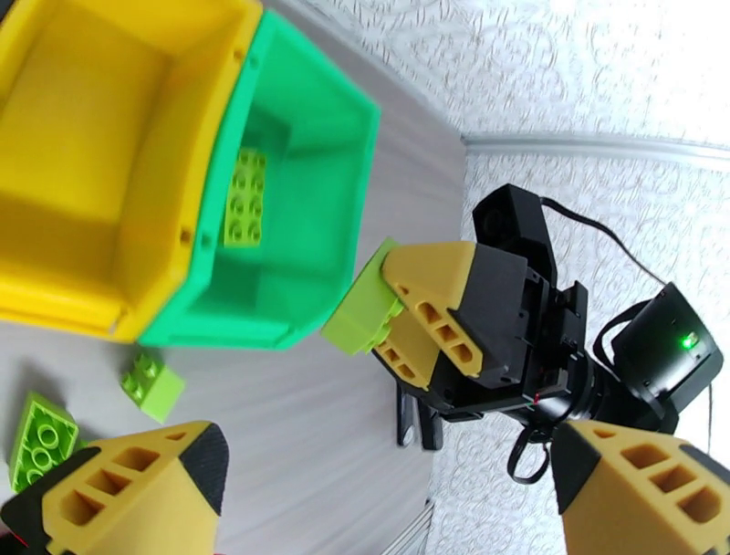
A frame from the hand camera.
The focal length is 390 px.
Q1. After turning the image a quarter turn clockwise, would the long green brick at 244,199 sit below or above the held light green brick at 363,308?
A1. above

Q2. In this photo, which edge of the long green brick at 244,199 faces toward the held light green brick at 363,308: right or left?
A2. right

